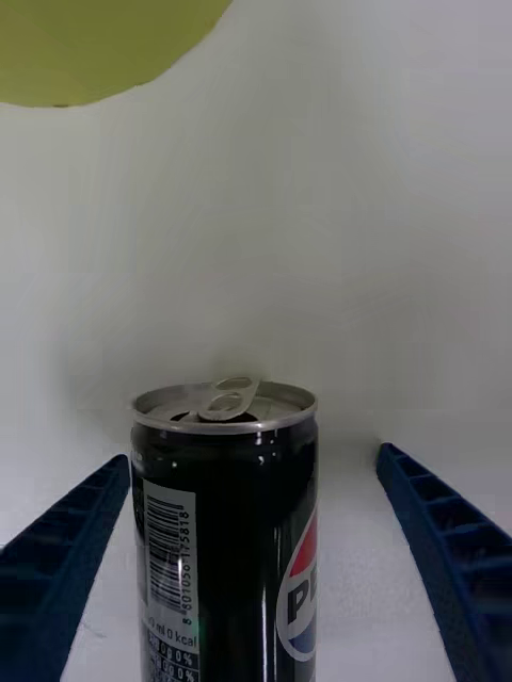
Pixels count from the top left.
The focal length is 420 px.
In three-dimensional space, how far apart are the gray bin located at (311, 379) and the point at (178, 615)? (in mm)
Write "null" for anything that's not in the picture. null
The point at (47, 476) — depth? (in mm) 160
Depth to the point at (159, 623), please. (in mm) 103
